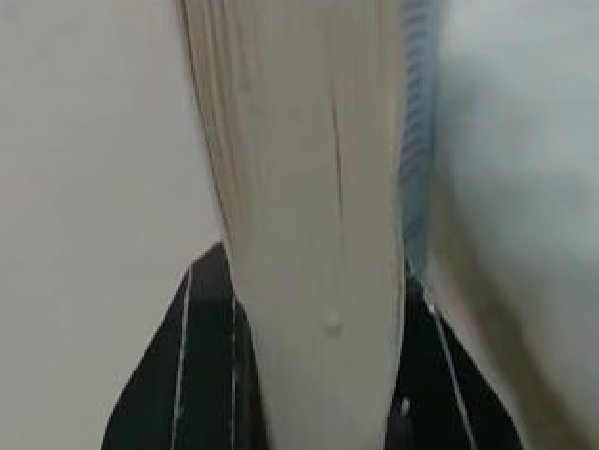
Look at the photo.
depth of point <251, 148>
1: 0.10 m 2: 0.07 m
2
Looking at this photo, what's the depth of point <203, 46>?
1: 0.13 m 2: 0.04 m 3: 0.07 m
3
At what distance from the camera does point <282, 67> appear?
1: 0.03 m 2: 0.04 m 3: 0.07 m
3
Distance of point <186, 316> from the lens?
1: 0.05 m 2: 0.08 m 3: 0.03 m 4: 0.13 m
2
